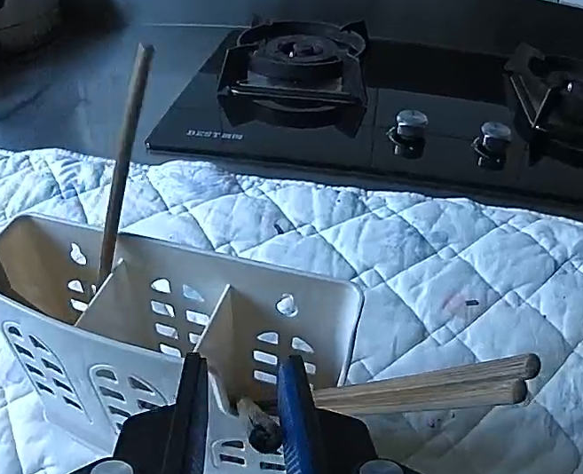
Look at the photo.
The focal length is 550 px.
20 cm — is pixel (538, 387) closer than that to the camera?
Nope.
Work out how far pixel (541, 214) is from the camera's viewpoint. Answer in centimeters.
Roughly 53 cm.
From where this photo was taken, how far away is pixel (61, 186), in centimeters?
Roughly 55 cm.
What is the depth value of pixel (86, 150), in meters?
Roughly 0.65 m.
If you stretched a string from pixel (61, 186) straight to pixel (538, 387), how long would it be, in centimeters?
Roughly 49 cm.
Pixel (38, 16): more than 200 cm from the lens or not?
Nope.
